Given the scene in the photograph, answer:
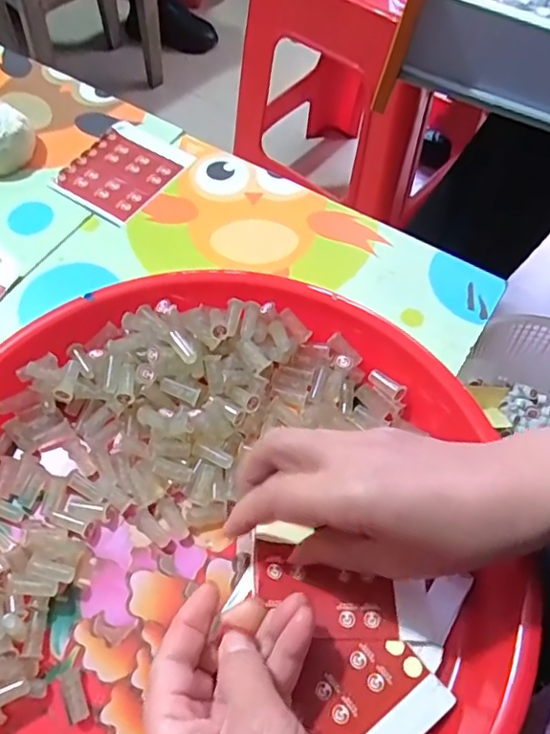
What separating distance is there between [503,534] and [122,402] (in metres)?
0.216

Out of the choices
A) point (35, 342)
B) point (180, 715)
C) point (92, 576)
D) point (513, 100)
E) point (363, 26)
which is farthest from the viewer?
point (363, 26)

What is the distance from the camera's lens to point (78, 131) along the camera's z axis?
50.8 cm

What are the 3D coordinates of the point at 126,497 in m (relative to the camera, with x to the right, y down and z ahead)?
(-0.086, 0.076, 0.323)

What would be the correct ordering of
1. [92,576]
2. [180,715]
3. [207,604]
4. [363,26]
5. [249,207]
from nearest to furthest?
[180,715], [207,604], [92,576], [249,207], [363,26]

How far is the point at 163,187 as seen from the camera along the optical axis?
0.477 meters

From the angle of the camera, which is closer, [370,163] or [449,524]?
[449,524]

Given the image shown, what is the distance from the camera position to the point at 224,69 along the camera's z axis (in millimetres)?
1532

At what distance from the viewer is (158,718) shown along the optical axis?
21.2cm

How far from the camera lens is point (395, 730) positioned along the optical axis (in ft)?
0.872

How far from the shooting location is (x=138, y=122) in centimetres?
51.6

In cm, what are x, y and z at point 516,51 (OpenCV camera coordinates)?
(22.1, -28.9, 55.9)

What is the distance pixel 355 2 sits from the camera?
0.780 metres

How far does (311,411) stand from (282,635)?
0.460 feet

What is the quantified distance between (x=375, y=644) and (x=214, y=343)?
19.6cm

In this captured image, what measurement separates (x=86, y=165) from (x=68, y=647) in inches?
14.86

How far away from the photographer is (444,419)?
1.123 feet

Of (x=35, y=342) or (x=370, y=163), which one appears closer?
(x=35, y=342)

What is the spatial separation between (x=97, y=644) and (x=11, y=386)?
0.524ft

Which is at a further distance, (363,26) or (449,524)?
(363,26)

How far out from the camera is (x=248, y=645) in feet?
0.803

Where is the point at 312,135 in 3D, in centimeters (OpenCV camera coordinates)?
(8.5, -53.6, 137.3)

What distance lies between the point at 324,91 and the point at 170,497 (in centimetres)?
110.4
